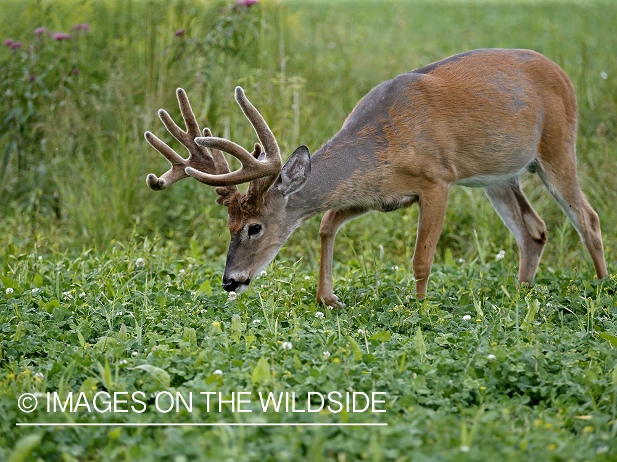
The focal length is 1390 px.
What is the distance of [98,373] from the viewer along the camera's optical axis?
694 centimetres

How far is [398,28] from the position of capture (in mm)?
30332

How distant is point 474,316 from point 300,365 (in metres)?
2.41

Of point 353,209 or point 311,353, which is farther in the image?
point 353,209

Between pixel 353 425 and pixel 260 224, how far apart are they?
151 inches

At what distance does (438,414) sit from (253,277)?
3571 mm

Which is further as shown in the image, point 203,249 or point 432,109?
point 203,249

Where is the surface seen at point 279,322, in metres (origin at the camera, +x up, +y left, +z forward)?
(-0.56, 0.18, 8.50)

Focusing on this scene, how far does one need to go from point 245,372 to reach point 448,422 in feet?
4.03

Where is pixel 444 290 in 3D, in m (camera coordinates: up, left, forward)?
(-0.42, -0.97, 9.85)

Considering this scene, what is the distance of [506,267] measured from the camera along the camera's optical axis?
11.4m

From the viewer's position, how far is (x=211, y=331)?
24.9 ft

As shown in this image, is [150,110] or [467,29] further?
[467,29]

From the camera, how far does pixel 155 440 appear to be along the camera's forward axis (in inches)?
220

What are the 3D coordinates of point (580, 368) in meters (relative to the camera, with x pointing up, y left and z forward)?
(-0.68, -1.34, 6.85)

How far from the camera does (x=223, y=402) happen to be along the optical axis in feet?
19.5

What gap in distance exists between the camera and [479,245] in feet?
41.6

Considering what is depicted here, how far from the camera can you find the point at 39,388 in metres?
6.47

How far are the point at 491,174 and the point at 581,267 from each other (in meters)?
1.65

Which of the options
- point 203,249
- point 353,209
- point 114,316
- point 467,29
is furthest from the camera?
point 467,29

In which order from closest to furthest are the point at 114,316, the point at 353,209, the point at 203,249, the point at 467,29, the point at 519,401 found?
the point at 519,401 → the point at 114,316 → the point at 353,209 → the point at 203,249 → the point at 467,29

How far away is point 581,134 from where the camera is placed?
17.4 meters

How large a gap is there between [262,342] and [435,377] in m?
1.38
